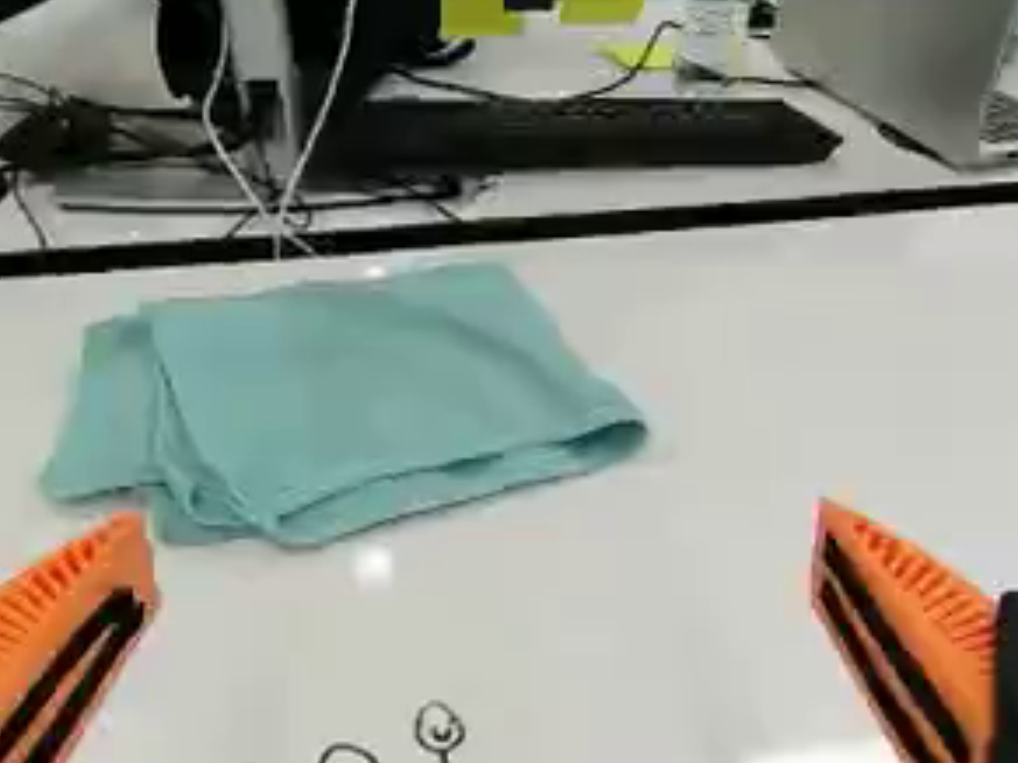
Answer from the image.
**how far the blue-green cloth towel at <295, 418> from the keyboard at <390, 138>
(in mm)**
320 millimetres

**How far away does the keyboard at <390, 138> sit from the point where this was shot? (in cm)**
66.4 centimetres

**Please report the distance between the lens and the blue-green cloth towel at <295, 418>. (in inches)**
16.3 inches

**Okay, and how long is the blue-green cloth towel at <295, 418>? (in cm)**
27.6 centimetres

